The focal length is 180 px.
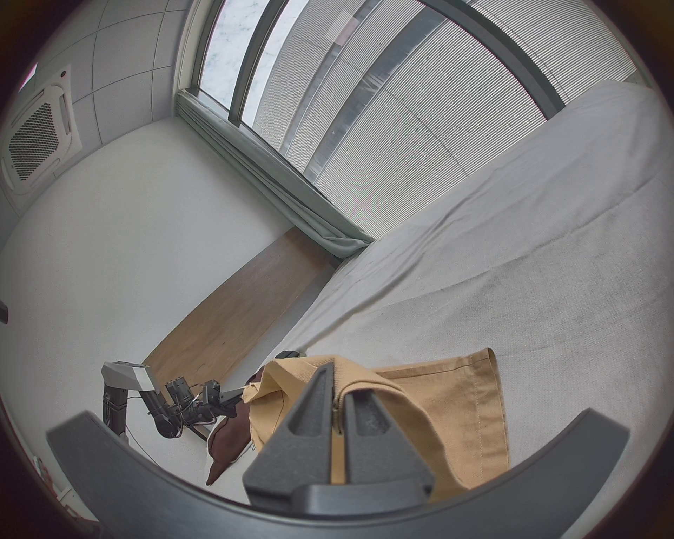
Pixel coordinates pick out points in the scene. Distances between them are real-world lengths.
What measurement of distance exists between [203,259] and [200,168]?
2.782 ft

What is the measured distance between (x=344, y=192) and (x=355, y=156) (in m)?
0.24

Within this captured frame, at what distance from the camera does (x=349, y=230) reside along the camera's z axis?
1.21m

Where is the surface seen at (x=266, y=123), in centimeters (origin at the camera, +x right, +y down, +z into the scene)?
(-52.5, -110.2, 108.8)

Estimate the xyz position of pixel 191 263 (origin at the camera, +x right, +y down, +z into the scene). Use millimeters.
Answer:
(-896, -45, 939)

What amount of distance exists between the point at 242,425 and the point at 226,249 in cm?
102.3

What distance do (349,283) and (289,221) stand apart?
83.5 cm

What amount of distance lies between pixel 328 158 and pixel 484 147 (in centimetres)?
87.1

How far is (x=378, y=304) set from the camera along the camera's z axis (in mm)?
465

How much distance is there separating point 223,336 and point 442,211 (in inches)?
46.83

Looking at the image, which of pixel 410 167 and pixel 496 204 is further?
pixel 410 167

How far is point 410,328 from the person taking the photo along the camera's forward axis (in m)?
0.30

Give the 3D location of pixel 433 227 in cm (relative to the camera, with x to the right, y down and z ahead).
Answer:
(32.2, -14.3, 55.6)

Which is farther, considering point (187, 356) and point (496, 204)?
point (187, 356)

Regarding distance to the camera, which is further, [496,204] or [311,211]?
[311,211]

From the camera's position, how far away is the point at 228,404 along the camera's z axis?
1.150ft

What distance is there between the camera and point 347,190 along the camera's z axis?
110.5 cm

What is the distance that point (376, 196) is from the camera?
1.04 meters

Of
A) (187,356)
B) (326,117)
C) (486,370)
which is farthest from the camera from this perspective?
(326,117)

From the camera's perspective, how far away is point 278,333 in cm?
102.7

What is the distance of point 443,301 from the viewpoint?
28.1cm

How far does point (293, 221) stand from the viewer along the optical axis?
4.189 ft

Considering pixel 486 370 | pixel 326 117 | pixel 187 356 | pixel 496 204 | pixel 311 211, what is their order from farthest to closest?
pixel 311 211 → pixel 326 117 → pixel 187 356 → pixel 496 204 → pixel 486 370
